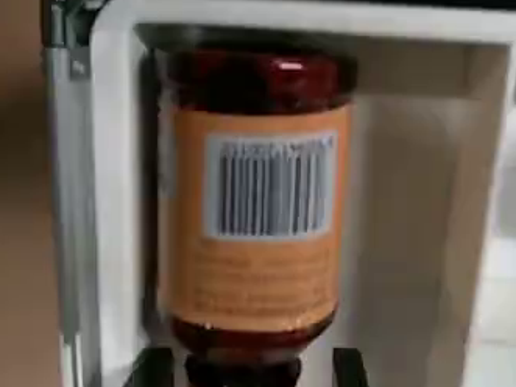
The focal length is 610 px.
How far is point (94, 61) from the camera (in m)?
0.122
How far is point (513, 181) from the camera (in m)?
0.158
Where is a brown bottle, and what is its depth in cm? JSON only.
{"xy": [253, 110], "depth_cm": 11.9}
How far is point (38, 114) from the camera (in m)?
0.250
